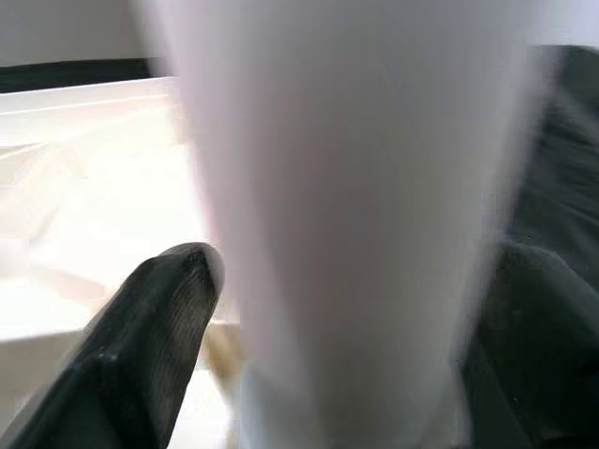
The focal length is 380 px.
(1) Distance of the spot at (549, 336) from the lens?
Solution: approx. 65 mm
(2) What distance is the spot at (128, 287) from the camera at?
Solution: approx. 72 mm
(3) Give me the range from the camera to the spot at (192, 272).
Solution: approx. 82 mm
